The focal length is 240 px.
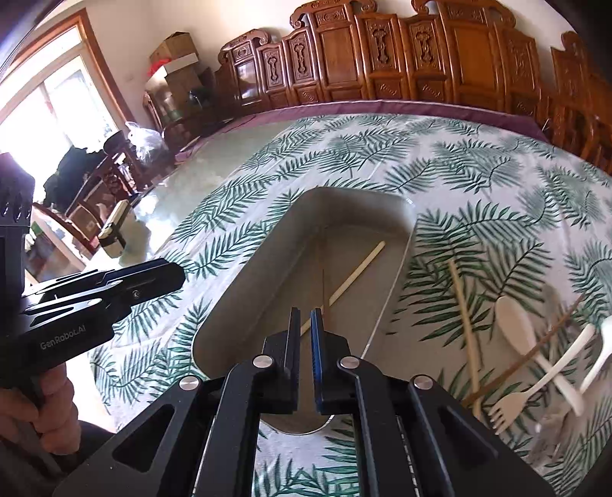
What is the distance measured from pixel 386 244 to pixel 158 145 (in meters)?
1.825

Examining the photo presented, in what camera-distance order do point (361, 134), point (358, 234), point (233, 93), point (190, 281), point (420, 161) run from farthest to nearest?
1. point (233, 93)
2. point (361, 134)
3. point (420, 161)
4. point (190, 281)
5. point (358, 234)

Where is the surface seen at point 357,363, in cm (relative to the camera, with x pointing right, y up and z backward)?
(1.9, -3.8, -7.7)

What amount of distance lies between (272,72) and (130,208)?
1.257 m

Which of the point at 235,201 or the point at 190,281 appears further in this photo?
the point at 235,201

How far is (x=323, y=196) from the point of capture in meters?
0.243

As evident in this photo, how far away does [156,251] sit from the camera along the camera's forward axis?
0.374m

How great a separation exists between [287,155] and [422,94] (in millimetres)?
896

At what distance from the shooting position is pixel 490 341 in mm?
140

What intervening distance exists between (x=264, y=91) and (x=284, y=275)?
1546mm

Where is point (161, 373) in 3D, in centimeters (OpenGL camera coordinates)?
(-16.1, -13.1, -20.7)

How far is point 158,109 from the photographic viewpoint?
1.284 metres

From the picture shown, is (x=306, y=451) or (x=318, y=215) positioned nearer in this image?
(x=306, y=451)

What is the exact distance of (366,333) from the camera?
7.20 inches

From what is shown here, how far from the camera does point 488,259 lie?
18.4 centimetres

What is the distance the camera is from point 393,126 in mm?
427

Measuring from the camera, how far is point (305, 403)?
15.8cm

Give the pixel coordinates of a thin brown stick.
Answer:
(537,347)

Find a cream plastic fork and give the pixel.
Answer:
[512,406]

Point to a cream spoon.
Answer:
(516, 332)
